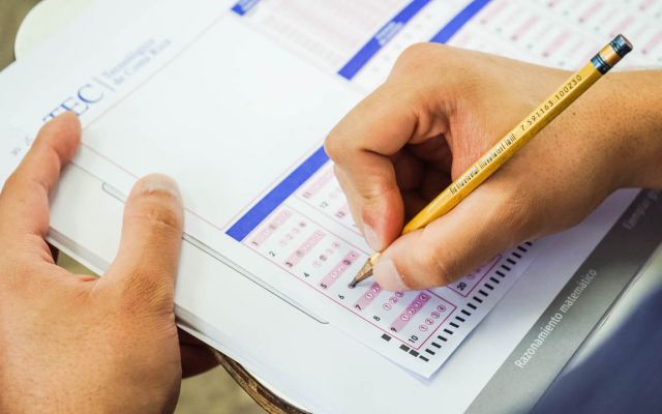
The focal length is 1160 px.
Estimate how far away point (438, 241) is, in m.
0.456
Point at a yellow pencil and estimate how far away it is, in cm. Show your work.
Position in the image: (513, 140)
Edge pixels: (350, 285), (627, 40)
Size in pixels = √((627 - 350)² + (285 - 40)²) = 370 px
Actual size ≈ 14.0 cm
Distance = focal length × actual size / size in pixels = 1160 × 14.0 / 370 = 43.9 cm
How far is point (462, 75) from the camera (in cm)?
48.1
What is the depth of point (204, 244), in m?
0.498
